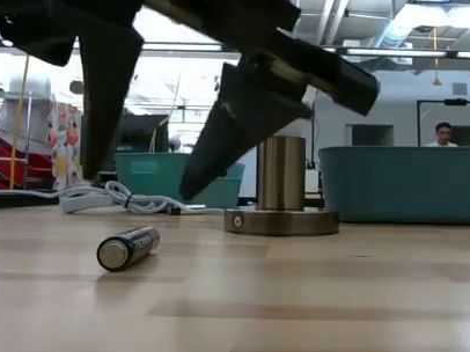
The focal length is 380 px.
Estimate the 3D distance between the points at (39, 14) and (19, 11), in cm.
2.5
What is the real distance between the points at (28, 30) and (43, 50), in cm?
2.7
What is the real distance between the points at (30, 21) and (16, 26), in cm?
1.8
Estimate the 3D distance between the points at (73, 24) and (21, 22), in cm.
5.5
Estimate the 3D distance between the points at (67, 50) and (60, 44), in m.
0.009
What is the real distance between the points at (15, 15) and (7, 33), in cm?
1.6
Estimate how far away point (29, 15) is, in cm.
29.5
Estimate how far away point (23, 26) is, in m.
0.30
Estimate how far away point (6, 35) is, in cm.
30.6
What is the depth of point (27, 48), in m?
0.30
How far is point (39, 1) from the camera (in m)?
0.24
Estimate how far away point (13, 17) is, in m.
0.30
